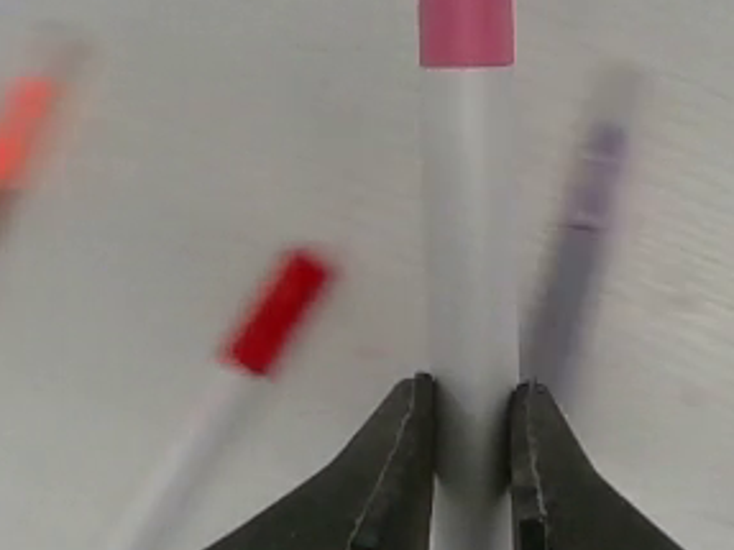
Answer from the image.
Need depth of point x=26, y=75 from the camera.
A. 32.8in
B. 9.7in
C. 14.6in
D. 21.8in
B

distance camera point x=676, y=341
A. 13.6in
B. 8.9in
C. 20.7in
B

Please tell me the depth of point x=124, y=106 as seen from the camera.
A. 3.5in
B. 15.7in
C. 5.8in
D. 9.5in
D

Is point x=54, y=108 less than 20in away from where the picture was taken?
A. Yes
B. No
A

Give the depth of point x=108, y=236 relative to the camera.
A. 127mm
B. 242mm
B

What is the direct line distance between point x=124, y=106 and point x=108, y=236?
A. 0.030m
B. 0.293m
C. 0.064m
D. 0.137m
A

